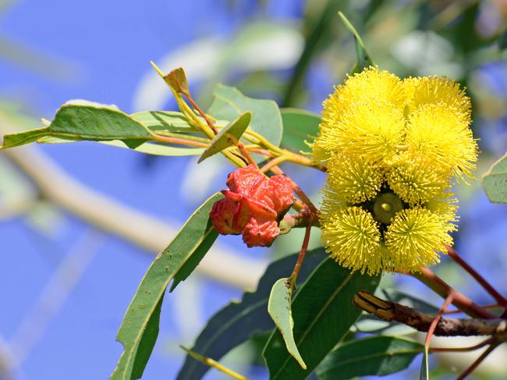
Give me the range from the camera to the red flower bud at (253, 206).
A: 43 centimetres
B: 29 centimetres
A

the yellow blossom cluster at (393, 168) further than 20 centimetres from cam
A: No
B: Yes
B

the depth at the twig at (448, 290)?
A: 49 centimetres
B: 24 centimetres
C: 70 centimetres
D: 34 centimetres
A

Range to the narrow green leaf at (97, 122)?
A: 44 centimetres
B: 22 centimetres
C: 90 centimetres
A

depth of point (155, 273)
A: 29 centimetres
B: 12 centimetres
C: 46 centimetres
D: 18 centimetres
C

